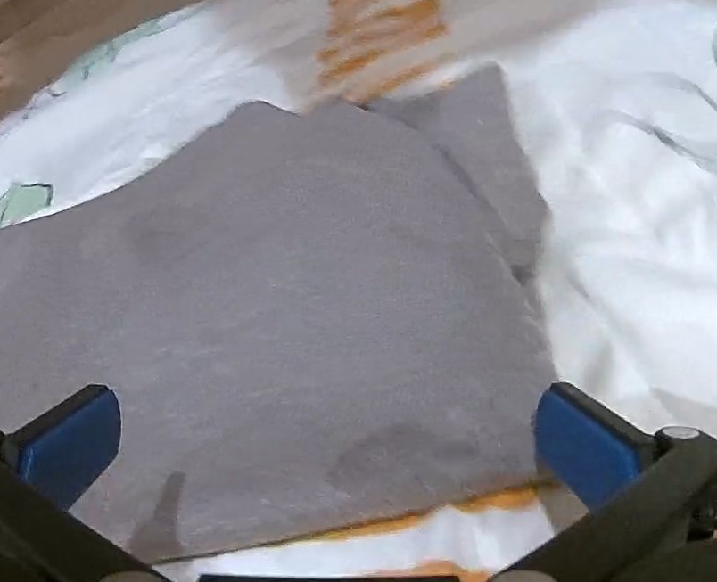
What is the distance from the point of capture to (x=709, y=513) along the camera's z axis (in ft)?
0.250

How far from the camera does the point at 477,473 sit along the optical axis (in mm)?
146

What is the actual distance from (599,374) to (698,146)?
97mm

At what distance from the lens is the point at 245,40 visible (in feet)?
1.897

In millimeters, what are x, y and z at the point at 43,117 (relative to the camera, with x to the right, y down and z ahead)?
(-371, -201, 698)

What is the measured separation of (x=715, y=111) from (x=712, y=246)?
0.070m

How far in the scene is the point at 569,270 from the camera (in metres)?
0.192

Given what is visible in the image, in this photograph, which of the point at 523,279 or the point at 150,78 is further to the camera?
the point at 150,78

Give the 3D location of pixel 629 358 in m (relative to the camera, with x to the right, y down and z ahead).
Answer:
(0.068, 0.018, 0.157)

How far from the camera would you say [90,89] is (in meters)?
0.692

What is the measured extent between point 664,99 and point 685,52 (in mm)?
38

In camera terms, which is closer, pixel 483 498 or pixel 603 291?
pixel 483 498

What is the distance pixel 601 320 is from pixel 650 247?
0.030 metres

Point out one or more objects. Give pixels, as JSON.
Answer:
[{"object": "grey garment", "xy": [234, 299]}]

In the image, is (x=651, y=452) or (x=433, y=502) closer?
(x=651, y=452)

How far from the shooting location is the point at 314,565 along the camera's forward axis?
150mm

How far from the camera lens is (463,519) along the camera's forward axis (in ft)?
0.469

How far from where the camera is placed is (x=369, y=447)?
0.150m
